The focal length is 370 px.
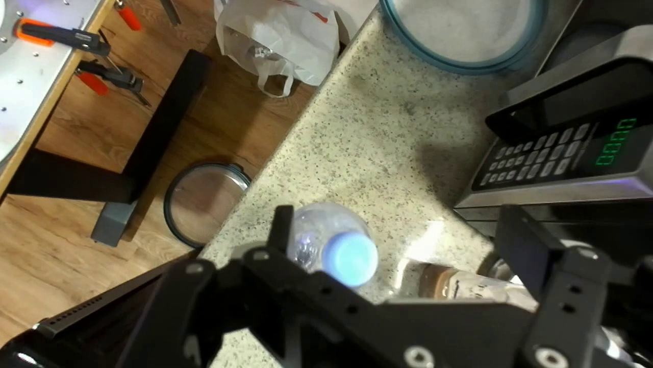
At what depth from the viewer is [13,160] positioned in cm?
47.5

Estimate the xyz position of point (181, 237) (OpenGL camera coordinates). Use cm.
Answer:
(-47.8, -17.3, -121.5)

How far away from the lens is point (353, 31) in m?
1.167

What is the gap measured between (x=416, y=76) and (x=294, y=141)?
0.625ft

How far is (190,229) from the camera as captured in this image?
123.0 cm

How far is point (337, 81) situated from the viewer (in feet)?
1.606

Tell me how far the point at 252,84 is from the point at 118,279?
774 mm

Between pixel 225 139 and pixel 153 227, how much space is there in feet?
1.209

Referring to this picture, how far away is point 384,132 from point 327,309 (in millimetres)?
428

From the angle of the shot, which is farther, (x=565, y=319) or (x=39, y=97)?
(x=39, y=97)

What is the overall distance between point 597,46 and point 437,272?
278 millimetres

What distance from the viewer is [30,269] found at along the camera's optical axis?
1155 millimetres

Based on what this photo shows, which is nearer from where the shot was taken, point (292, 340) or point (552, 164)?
point (292, 340)

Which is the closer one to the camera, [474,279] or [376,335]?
[376,335]

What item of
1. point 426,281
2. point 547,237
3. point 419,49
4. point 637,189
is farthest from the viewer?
point 419,49

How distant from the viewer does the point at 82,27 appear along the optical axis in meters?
0.494

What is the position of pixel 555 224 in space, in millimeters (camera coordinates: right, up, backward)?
(210, -36, -347)

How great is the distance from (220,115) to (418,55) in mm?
912

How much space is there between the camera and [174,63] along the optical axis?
125.6 cm

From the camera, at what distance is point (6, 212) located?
3.789 feet

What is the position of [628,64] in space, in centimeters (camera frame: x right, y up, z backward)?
(22.4, 9.0, -28.0)

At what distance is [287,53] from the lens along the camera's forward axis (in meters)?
1.062

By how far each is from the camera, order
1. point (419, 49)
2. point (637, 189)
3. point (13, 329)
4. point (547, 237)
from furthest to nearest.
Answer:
point (13, 329) → point (419, 49) → point (637, 189) → point (547, 237)
